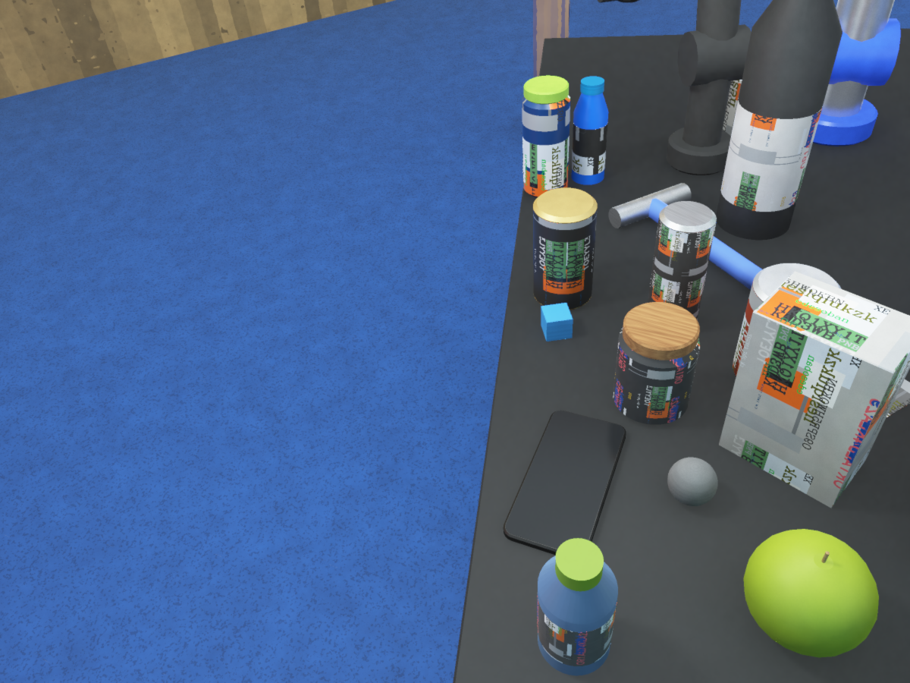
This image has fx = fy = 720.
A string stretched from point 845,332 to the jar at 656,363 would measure 14.8 centimeters.
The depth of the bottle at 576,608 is 45.5 centimeters.
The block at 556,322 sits 75.1 centimeters from the camera.
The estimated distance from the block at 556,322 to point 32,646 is 111.9 centimeters.
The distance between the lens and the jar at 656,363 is 61.7 centimeters.
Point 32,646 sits 124.7 centimeters from the camera.
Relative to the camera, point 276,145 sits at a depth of 262.6 centimeters.
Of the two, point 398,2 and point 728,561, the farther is point 398,2.
